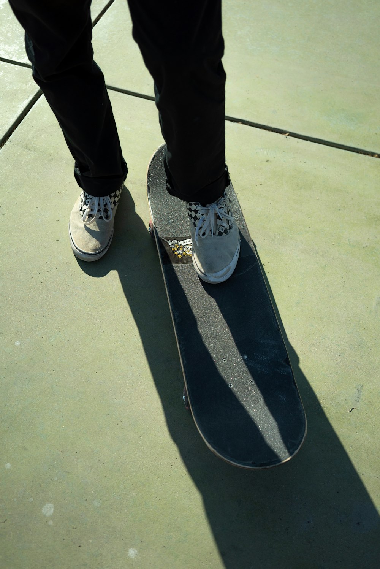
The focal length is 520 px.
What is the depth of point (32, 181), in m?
1.352
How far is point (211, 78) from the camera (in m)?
0.848
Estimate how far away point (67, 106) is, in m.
0.985
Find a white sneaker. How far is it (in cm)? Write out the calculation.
Position in the image: (214, 240)
Opposite edges: (211, 203), (218, 282)
Span in pixels = √((218 − 211)² + (282 − 203)²) = 79 px
True span ≈ 17.1 cm
Distance from the camera = focal length × true span ÷ span in pixels = 520 × 17.1 ÷ 79 = 112.6 cm
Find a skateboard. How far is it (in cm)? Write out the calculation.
Position in the image: (226, 341)
Opposite edges: (158, 149), (272, 466)
Span in pixels = √((272 − 158)² + (466 − 149)²) = 337 px
True span ≈ 67.6 cm
Distance from the camera = focal length × true span ÷ span in pixels = 520 × 67.6 ÷ 337 = 104.3 cm
